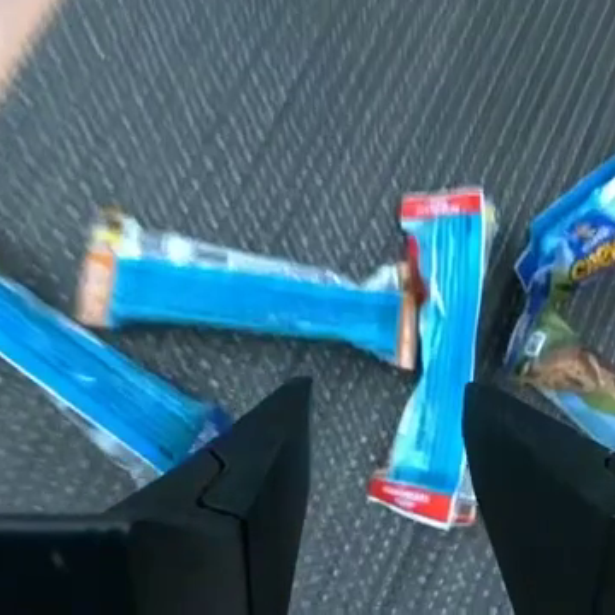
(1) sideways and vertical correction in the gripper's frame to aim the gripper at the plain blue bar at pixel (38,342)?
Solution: It's 12.0 centimeters left and 2.1 centimeters down in the gripper's frame.
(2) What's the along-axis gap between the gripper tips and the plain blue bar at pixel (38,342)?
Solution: About 8.1 centimeters, forward only.
